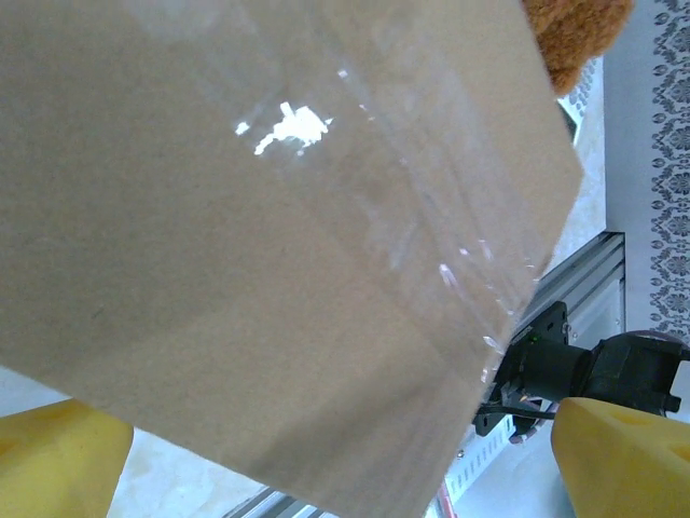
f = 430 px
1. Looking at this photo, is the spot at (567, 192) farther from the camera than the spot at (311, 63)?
Yes
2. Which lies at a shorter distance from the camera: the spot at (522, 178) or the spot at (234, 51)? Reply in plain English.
Looking at the spot at (522, 178) and the spot at (234, 51), the camera sits closer to the spot at (234, 51).
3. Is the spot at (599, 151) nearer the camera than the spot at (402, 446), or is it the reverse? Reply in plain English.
When the spot at (599, 151) and the spot at (402, 446) are compared by distance to the camera, the closer is the spot at (402, 446).
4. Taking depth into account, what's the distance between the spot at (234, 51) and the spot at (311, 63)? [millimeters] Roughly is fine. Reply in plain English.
The spot at (311, 63) lies at a distance from the spot at (234, 51) of about 14 mm.
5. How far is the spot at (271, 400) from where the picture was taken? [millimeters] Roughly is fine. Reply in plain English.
The spot at (271, 400) has a depth from the camera of 74 mm.
